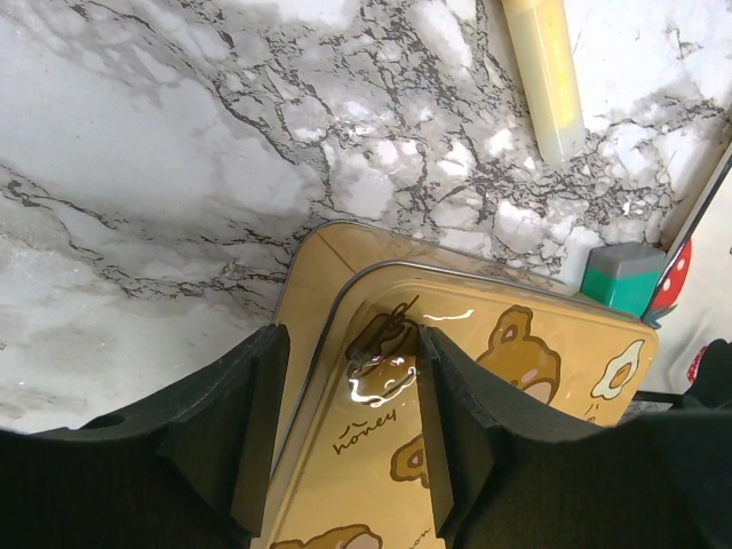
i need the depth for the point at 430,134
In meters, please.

0.189 m

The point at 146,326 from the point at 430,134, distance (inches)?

5.4 in

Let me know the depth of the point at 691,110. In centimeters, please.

25.5 cm

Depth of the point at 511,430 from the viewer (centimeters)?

6.2 cm

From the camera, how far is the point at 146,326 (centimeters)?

17.0 cm

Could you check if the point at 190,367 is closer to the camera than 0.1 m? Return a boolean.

false

